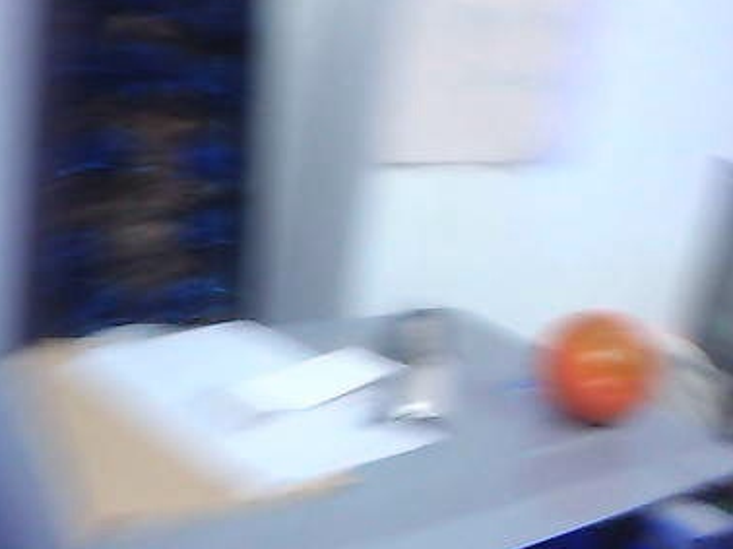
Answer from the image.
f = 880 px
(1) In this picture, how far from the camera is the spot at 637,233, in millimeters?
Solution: Around 1166 mm.
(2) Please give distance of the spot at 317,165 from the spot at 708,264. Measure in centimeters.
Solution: The distance is about 72.3 cm.
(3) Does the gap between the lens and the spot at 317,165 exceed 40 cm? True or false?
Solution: True.
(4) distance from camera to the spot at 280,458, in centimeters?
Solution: I'd say 51.0 cm.
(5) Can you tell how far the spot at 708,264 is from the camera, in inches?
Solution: Roughly 54.3 in.
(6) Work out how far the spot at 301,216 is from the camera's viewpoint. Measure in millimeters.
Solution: It's 1002 mm away.
